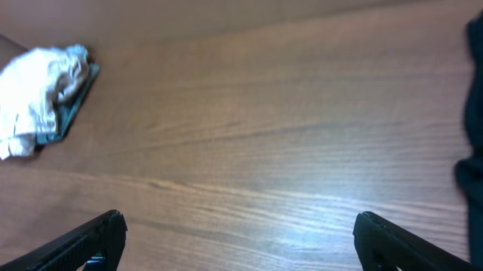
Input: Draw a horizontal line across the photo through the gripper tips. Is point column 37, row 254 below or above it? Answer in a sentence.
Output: Point column 37, row 254 appears below the gripper tips in the photo.
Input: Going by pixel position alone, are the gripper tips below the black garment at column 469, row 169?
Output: Yes.
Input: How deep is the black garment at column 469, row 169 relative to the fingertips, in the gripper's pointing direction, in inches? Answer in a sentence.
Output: Only counting the approach direction, the black garment is forward of the fingertip plane by 7.1in.
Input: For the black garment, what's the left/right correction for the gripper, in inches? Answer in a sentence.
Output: In the left-right direction, the black garment is displaced from the claw by 10.9in right.
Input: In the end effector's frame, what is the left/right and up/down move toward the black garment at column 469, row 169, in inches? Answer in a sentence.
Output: Aligning the claw with the black garment at column 469, row 169 in gripper coordinates takes 10.9in right and 3.6in down.
